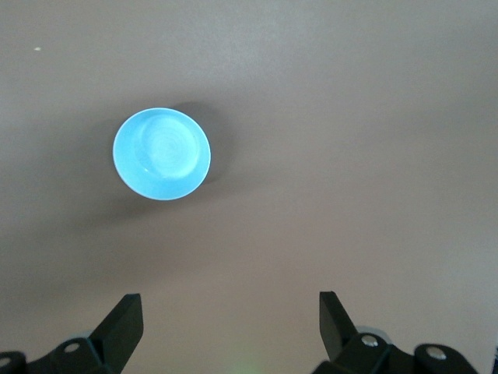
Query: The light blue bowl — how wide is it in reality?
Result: 4.8 inches
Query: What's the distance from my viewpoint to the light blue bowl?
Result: 16.7 inches
